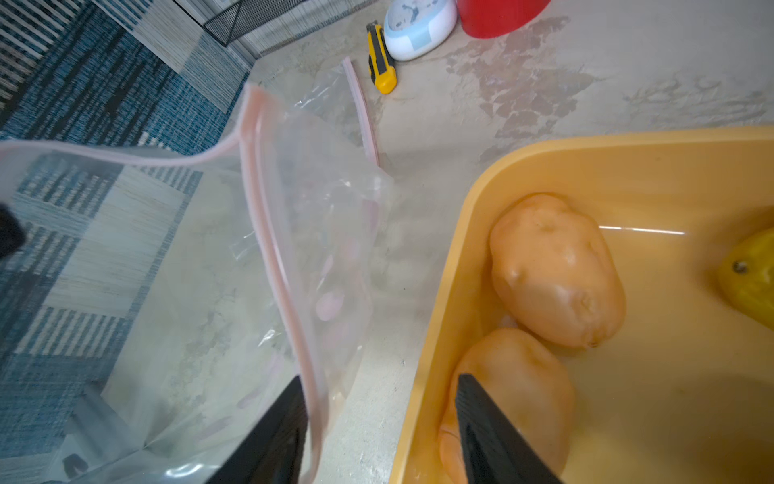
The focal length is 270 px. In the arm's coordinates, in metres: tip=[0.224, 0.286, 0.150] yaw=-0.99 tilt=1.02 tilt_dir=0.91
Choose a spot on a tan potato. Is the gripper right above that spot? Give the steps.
Tan potato: at (554, 276)
Where the gripper would land: (469, 394)
Error right in the image ~ 0.069 m
Error up in the image ~ 0.058 m
Image right, in the arm's axes = (cos(yaw), sin(yaw)) = (cos(-0.99), sin(-0.99)) = (0.549, -0.836)
Image up, in the arm's axes = (-sin(yaw), cos(yaw)) = (0.836, 0.549)
Move = error right * image right + error up * image up = 0.069 * (0.549, -0.836) + 0.058 * (0.836, 0.549) = (0.086, -0.026) m
Goal = tip + move = (0.224, 0.286) + (0.086, -0.026) = (0.310, 0.260) m
Distance to move = sqrt(0.086**2 + (-0.026)**2) = 0.090 m
Lined up (within 0.02 m)? 0.090 >= 0.02, so no
